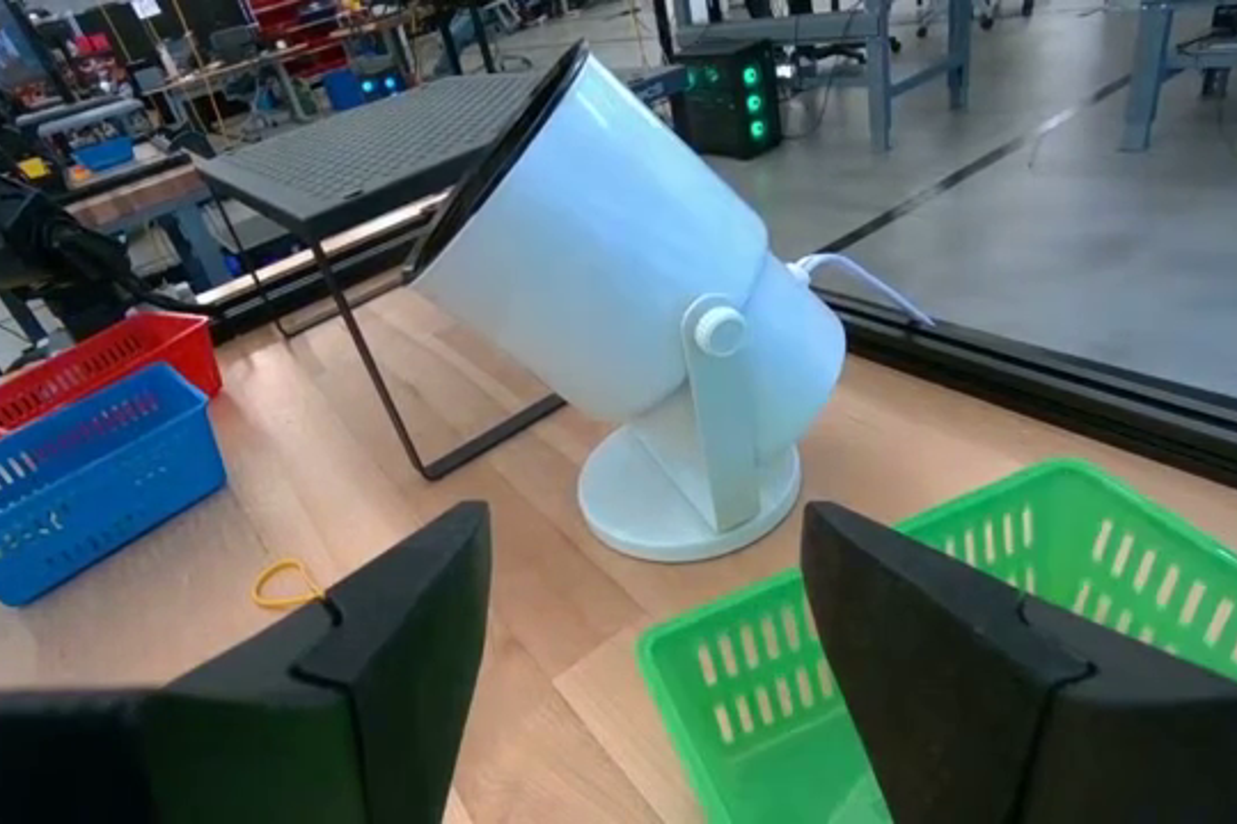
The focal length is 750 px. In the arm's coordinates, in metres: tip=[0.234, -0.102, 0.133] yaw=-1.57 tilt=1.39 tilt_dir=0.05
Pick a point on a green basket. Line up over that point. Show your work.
Green basket: at (1059, 529)
Spot straight below the gripper: below the picture
Offset right in the picture: about 0.115 m
Offset up in the picture: about 0.098 m
Picture right, in the arm's axes = (cos(yaw), sin(yaw)) = (cos(-1.57), sin(-1.57)) = (0.001, -1.000)
Picture up, in the arm's axes = (-sin(yaw), cos(yaw)) = (1.000, 0.001)
Move = offset right * picture right + offset up * picture up = 0.115 * (0.001, -1.000) + 0.098 * (1.000, 0.001) = (0.098, -0.115) m
Target = tip + move = (0.234, -0.102) + (0.098, -0.115) = (0.332, -0.217) m
Length of the move = sqrt(0.098^2 + (-0.115)^2) = 0.151 m
Lined up already (within 0.02 m)? 0.151 >= 0.02, so no
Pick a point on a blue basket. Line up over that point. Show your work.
Blue basket: at (42, 502)
Spot straight below the gripper: below the picture
Offset right in the picture: about -0.326 m
Offset up in the picture: about 0.218 m
Picture right, in the arm's axes = (cos(yaw), sin(yaw)) = (cos(-1.57), sin(-1.57)) = (0.001, -1.000)
Picture up, in the arm's axes = (-sin(yaw), cos(yaw)) = (1.000, 0.001)
Move = offset right * picture right + offset up * picture up = -0.326 * (0.001, -1.000) + 0.218 * (1.000, 0.001) = (0.218, 0.326) m
Target = tip + move = (0.234, -0.102) + (0.218, 0.326) = (0.452, 0.224) m
Length of the move = sqrt(0.218^2 + 0.326^2) = 0.392 m
Lined up already (within 0.02 m)? 0.392 >= 0.02, so no
